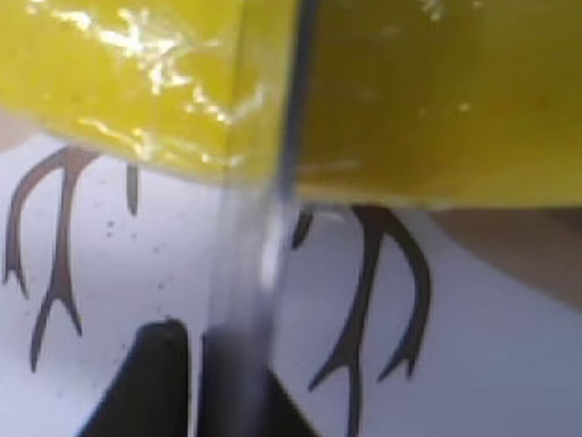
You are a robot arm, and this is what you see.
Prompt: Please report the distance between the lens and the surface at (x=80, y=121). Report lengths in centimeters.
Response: Around 11.2 centimetres.

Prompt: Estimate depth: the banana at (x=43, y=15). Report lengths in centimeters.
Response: Around 10.6 centimetres.

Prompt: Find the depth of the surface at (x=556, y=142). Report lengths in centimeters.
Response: Around 10.4 centimetres.

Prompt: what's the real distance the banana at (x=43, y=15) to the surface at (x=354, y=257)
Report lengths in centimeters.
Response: Around 6.1 centimetres.

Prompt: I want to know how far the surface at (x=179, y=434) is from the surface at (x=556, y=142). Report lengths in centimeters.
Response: Around 5.1 centimetres.

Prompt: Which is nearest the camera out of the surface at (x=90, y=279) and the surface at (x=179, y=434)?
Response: The surface at (x=179, y=434).

